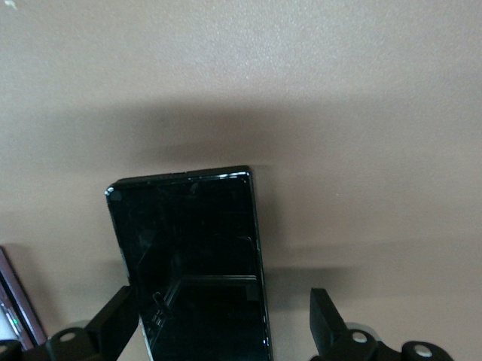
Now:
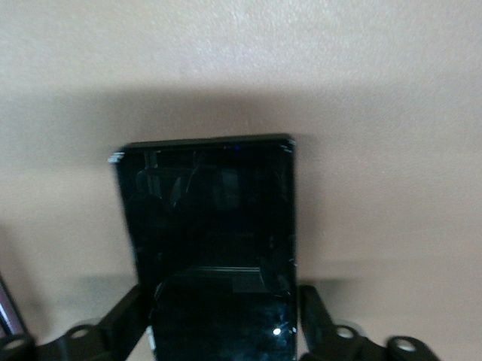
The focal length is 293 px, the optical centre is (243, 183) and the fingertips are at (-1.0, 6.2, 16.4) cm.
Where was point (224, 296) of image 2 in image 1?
[207, 298]
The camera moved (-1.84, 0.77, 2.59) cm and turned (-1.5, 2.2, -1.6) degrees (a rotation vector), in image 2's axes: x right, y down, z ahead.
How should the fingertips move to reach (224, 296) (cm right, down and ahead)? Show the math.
Match in image 1: (207, 298)
Lens distortion: small
Corrected for the turn = (207, 298) rotated by (1.5, -2.2, 1.6) degrees = (193, 289)
Shift in x = 193 - 224 = -31 px
Pixels from centre = 193 - 243 = -50 px
Depth = (focal length * move right - pixels from centre * move ahead) / shift = (293 * (-1.84) - (-50) * 2.59) / (-31) = (-539.12 - (-129.5)) / (-31) = -409.62 / (-31) = 13.2 cm
Right of the camera = (x - centre x) * depth / focal length = (224 - 243) * 13.2 / 293 = -0.9 cm
Down from the camera = (y - centre y) * depth / focal length = (296 - 183) * 13.2 / 293 = 5.1 cm
From the fingertips = (right, down, depth) - fingertips = (-0.9, 5.1, 13.2) - (-1.0, 6.2, 16.4) = (0.1, -1.1, -3.2) cm
Between the fingers? maybe
